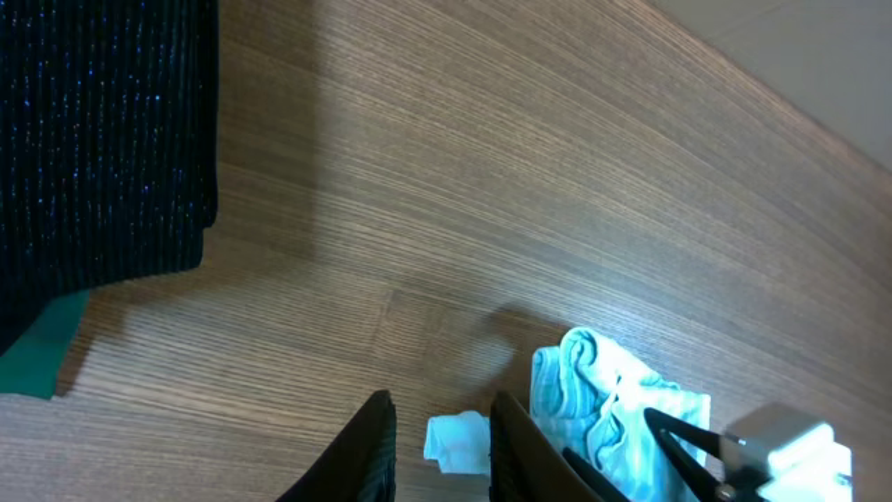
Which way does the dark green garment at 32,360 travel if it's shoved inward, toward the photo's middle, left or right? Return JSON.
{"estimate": "right"}
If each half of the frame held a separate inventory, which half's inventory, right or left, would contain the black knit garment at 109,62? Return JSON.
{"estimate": "left"}
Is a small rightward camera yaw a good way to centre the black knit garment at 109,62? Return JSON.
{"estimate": "no"}
